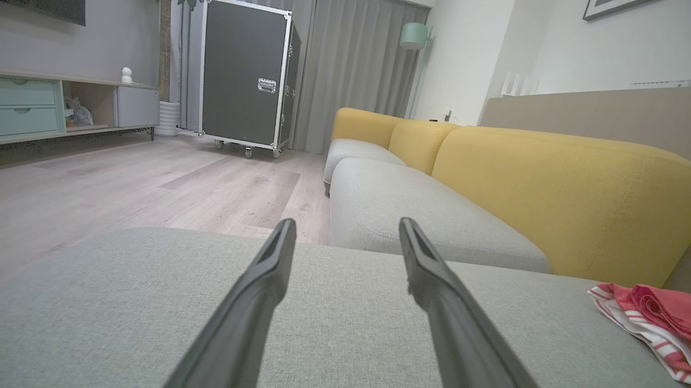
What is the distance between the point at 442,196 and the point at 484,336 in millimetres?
988

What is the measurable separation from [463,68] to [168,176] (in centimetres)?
234.8

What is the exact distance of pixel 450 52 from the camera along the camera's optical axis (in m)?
2.421

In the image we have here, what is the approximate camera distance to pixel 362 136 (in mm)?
2760

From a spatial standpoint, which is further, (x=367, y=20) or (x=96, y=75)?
(x=367, y=20)

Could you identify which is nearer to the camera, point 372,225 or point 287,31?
point 372,225

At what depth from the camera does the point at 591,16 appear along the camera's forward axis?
4.244ft

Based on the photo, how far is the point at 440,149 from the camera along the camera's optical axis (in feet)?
5.382

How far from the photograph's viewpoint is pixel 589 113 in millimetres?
1027

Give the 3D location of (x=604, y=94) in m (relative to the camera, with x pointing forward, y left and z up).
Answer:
(0.966, -1.004, 0.428)

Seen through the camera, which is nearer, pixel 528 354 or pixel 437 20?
pixel 528 354

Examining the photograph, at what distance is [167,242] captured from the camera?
0.372 meters

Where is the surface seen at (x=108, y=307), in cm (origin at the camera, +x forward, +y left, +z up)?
(23.9, 22.2, -9.6)

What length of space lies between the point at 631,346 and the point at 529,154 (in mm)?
766

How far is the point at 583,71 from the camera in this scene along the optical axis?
132.7 centimetres

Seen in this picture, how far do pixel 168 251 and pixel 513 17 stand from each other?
2.198m

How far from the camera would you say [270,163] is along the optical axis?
250.9 cm
